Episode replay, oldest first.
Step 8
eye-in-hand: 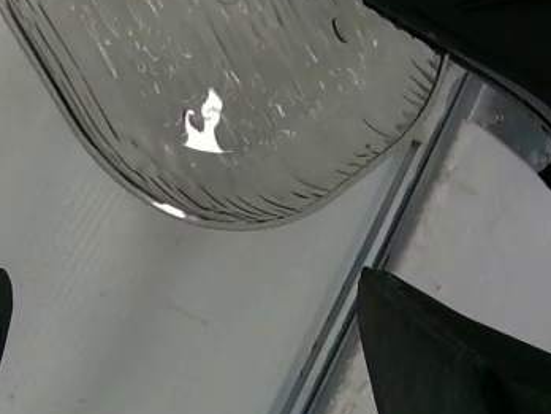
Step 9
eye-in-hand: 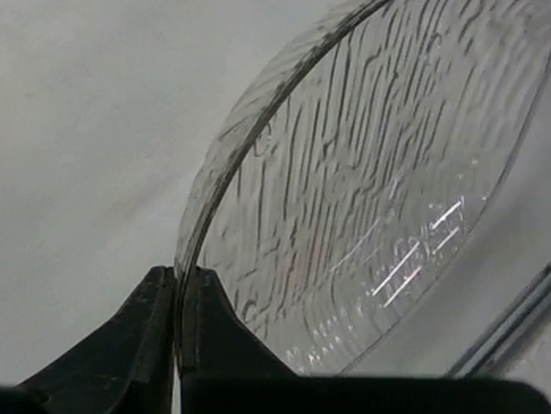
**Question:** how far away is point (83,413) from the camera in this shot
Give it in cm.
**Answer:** 6.4 cm

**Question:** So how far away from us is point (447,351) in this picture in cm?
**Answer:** 46.6 cm

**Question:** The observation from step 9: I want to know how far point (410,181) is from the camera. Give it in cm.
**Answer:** 21.4 cm

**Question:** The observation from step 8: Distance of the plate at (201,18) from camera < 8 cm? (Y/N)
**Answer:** N

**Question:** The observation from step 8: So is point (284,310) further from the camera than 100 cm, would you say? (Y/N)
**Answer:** N

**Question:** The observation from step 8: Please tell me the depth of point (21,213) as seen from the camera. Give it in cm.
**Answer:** 32.8 cm

